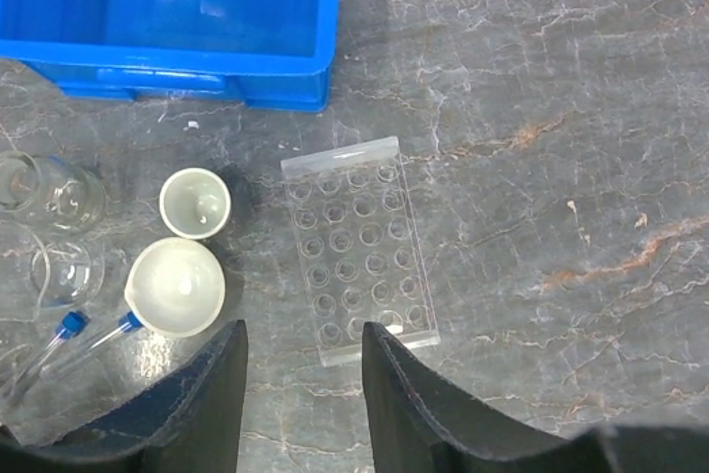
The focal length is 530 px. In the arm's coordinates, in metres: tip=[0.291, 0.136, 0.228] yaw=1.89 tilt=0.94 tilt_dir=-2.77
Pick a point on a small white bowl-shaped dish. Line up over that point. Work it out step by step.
Small white bowl-shaped dish: pixel (175, 285)
Going straight down, the gripper lands at: (326, 312)
Gap right in the image ≈ -0.100 m
Gap up in the image ≈ 0.019 m
Image right, in the arm's axes = (cos(yaw), sin(yaw)) = (cos(1.89), sin(1.89)) = (-0.314, 0.949)
Image up, in the arm's axes = (-sin(yaw), cos(yaw)) = (-0.949, -0.314)
Move = gap right * image right + gap up * image up = -0.100 * (-0.314, 0.949) + 0.019 * (-0.949, -0.314) = (0.013, -0.101) m
New position = tip + move = (0.291, 0.136) + (0.013, -0.101) = (0.304, 0.035) m
Distance to move = sqrt(0.013^2 + (-0.101)^2) = 0.102 m
Lined up before the move (within 0.02 m)? 0.102 >= 0.02, so no
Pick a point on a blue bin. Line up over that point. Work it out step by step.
Blue bin: pixel (118, 15)
Going straight down, the gripper lands at: (326, 312)
Gap right in the image ≈ -0.144 m
Gap up in the image ≈ 0.210 m
Image right, in the arm's axes = (cos(yaw), sin(yaw)) = (cos(1.89), sin(1.89)) = (-0.314, 0.949)
Image up, in the arm's axes = (-sin(yaw), cos(yaw)) = (-0.949, -0.314)
Move = gap right * image right + gap up * image up = -0.144 * (-0.314, 0.949) + 0.210 * (-0.949, -0.314) = (-0.154, -0.203) m
New position = tip + move = (0.291, 0.136) + (-0.154, -0.203) = (0.137, -0.067) m
Distance to move = sqrt((-0.154)^2 + (-0.203)^2) = 0.255 m
Lined up before the move (within 0.02 m)? 0.255 >= 0.02, so no
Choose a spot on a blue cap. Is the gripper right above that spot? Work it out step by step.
Blue cap: pixel (73, 323)
Going straight down, the gripper lands at: (326, 312)
Gap right in the image ≈ -0.173 m
Gap up in the image ≈ -0.007 m
Image right, in the arm's axes = (cos(yaw), sin(yaw)) = (cos(1.89), sin(1.89)) = (-0.314, 0.949)
Image up, in the arm's axes = (-sin(yaw), cos(yaw)) = (-0.949, -0.314)
Move = gap right * image right + gap up * image up = -0.173 * (-0.314, 0.949) + (-0.007) * (-0.949, -0.314) = (0.061, -0.162) m
New position = tip + move = (0.291, 0.136) + (0.061, -0.162) = (0.352, -0.026) m
Distance to move = sqrt(0.061^2 + (-0.162)^2) = 0.173 m
Lined up (within 0.02 m)? 0.173 >= 0.02, so no
